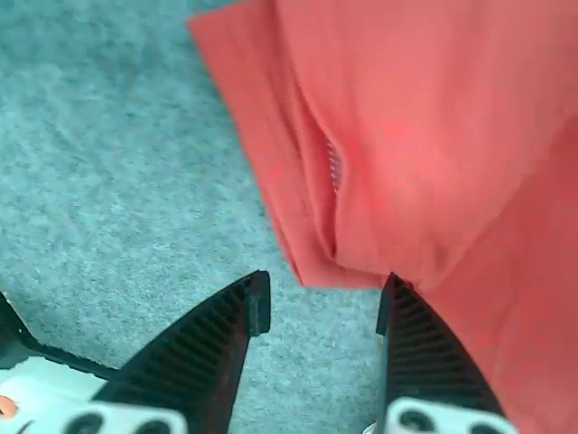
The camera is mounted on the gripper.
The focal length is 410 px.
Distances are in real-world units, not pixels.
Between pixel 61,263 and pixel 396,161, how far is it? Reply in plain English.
That's roughly 16.4 cm.
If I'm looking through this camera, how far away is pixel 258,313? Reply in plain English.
That's 12.1 cm.
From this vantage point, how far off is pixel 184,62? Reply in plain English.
Roughly 13.8 cm from the viewpoint.
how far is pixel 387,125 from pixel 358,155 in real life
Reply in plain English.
roughly 1.4 cm
